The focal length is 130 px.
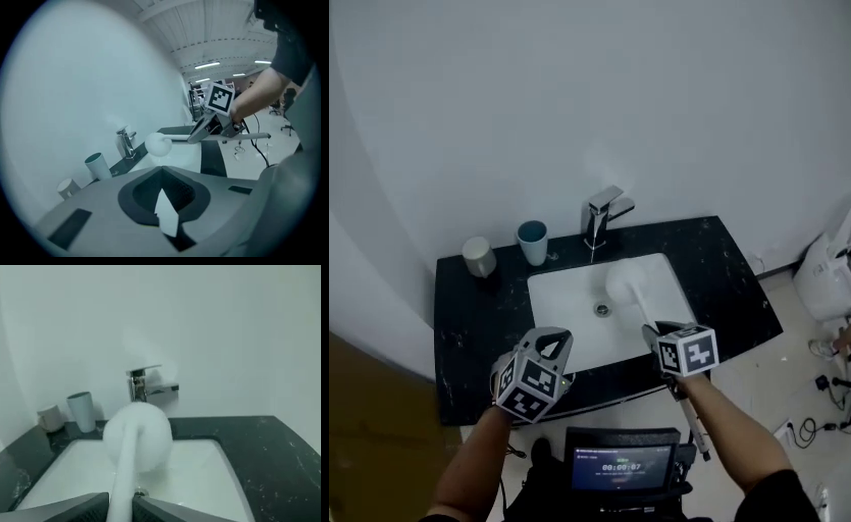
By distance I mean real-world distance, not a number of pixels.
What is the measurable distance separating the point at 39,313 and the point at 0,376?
0.327 meters

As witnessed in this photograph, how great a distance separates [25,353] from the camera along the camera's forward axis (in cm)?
38.2

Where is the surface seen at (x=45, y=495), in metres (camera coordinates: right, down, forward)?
(-0.239, 0.212, 0.160)

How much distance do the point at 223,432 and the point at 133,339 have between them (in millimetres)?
402

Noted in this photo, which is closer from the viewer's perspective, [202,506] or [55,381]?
[202,506]

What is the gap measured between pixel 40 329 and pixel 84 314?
19.1cm

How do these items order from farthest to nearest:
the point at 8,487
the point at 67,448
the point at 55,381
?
1. the point at 55,381
2. the point at 67,448
3. the point at 8,487

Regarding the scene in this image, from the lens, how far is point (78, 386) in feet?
1.470

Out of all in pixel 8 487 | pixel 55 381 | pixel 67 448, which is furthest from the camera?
pixel 55 381

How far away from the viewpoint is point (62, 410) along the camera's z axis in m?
0.464

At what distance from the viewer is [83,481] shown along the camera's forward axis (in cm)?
22.1

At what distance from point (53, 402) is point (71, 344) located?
25.8 centimetres

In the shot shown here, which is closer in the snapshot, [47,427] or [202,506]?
[202,506]

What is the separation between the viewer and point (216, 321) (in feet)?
1.423

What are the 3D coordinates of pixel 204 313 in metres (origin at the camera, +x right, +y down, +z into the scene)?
(0.147, -0.256, 0.425)

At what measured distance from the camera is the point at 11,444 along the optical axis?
0.303 metres

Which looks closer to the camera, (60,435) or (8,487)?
(8,487)

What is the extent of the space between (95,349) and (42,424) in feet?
1.123

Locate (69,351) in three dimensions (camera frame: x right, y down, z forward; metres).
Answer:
(-0.311, -0.168, 0.411)

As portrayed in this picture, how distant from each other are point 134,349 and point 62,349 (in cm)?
26.3

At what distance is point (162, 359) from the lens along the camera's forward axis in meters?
0.453

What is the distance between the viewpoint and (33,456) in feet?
0.845

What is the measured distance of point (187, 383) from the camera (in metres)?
0.481
